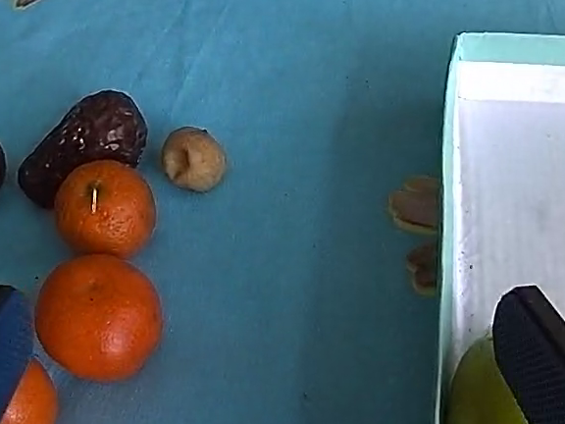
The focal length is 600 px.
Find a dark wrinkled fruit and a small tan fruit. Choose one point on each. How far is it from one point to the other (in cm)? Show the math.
Dark wrinkled fruit: at (106, 126), depth ≈ 22.0 cm
Small tan fruit: at (193, 161), depth ≈ 21.6 cm
Gap in the image plane ≈ 3.6 cm
Depth gap = 22.0 - 21.6 = 0.4 cm
Distance = √(gap in the image plane² + depth gap²) = √(3.6² + 0.4²) = 3.6 cm
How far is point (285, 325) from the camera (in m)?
0.178
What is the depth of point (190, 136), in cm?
22.1
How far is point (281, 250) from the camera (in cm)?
20.0
